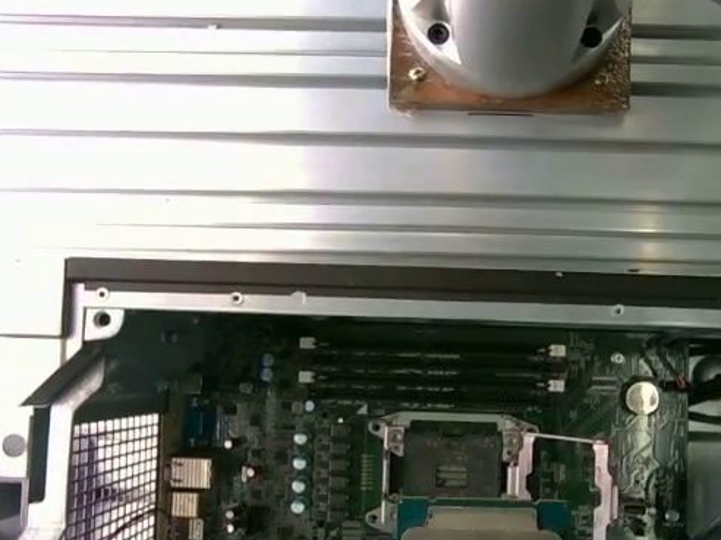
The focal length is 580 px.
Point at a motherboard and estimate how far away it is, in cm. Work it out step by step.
Location: (317, 423)
Edge pixels: (167, 472), (684, 483)
Apparent size = √((684 - 167)² + (483 - 472)²) = 517 px
Physical size ≈ 30.4 cm
Depth = focal length · physical size / apparent size = 580 · 30.4 / 517 = 34.1 cm
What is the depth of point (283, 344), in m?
0.35
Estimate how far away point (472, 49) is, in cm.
33.4
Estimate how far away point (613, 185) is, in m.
0.38
